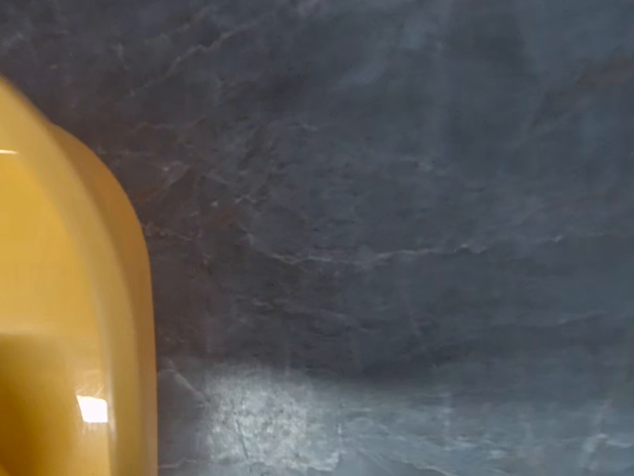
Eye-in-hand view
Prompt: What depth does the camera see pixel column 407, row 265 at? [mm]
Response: 146 mm

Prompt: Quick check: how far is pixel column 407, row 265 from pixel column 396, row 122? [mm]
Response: 33 mm

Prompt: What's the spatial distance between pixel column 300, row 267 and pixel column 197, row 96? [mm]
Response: 49 mm

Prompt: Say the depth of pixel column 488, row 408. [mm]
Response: 153 mm

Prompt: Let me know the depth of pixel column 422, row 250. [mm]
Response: 146 mm

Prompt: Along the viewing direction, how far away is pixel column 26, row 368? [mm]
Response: 133 mm

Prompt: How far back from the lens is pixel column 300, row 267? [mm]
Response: 143 mm

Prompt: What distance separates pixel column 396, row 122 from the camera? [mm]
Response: 141 mm

